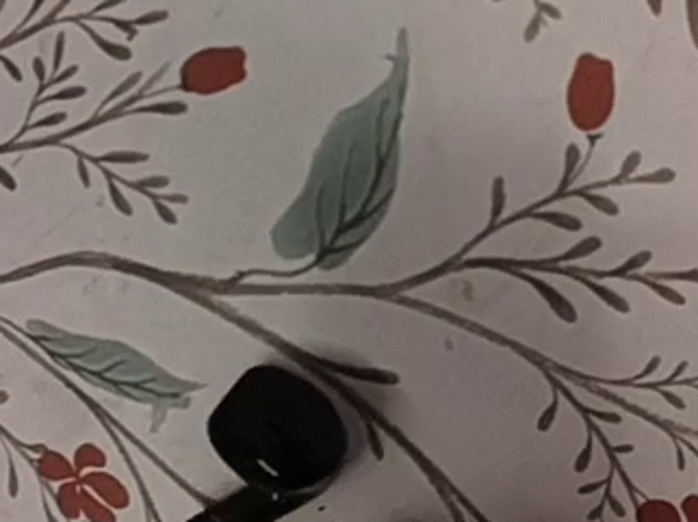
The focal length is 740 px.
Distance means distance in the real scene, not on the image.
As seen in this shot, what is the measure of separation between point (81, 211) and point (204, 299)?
0.023 meters

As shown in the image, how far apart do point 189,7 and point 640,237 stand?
0.218 ft

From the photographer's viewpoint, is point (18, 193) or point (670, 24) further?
point (18, 193)

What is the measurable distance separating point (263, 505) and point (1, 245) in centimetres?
5.5

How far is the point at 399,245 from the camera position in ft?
0.307

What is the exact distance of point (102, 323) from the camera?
0.103 meters

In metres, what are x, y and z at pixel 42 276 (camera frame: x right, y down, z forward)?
(-0.046, 0.003, 0.104)

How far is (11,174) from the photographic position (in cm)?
10.3

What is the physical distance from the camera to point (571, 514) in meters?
0.094

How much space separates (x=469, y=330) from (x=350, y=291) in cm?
1.6

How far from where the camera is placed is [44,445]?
10.9cm

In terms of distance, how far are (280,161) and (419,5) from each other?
0.088 ft

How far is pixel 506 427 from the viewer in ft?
0.309

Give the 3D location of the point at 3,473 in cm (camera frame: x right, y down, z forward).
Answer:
(-5.8, 3.6, 11.1)

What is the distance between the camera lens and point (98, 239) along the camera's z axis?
102 mm

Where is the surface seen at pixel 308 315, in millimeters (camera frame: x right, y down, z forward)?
(-5, 7, 97)

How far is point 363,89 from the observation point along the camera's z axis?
0.301 ft

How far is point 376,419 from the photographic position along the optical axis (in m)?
0.097
